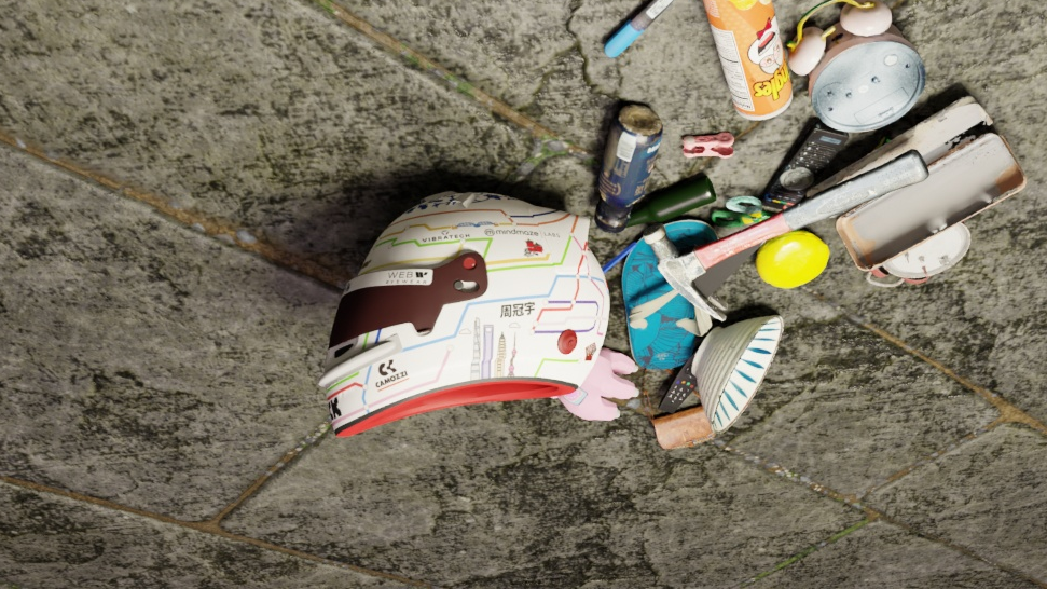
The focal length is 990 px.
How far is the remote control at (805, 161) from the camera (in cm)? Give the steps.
Edge pixels: (832, 129), (767, 211)
Physical size parallel to the image plane ≈ 12.0 cm
Size in pixels = √((832 − 767)² + (211 − 129)²) = 105 px
Depth = focal length × physical size ÷ size in pixels = 990 × 12.0 ÷ 105 = 113.1 cm
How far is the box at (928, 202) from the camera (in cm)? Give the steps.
Edge pixels: (838, 234), (1002, 137)
Physical size parallel to the image plane ≈ 21.4 cm
Size in pixels = √((1002 − 838)² + (234 − 137)²) = 191 px
Depth = focal length × physical size ÷ size in pixels = 990 × 21.4 ÷ 191 = 110.9 cm
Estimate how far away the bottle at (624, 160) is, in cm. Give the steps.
Edge pixels: (644, 105), (606, 231)
Physical size parallel to the image plane ≈ 14.4 cm
Size in pixels = √((644 − 606)² + (231 − 105)²) = 132 px
Depth = focal length × physical size ÷ size in pixels = 990 × 14.4 ÷ 132 = 108.0 cm
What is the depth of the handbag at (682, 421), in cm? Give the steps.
Edge pixels: (679, 369), (704, 442)
Physical size parallel to the image plane ≈ 11.2 cm
Size in pixels = √((704 − 679)² + (442 − 369)²) = 77 px
Depth = focal length × physical size ÷ size in pixels = 990 × 11.2 ÷ 77 = 144.0 cm
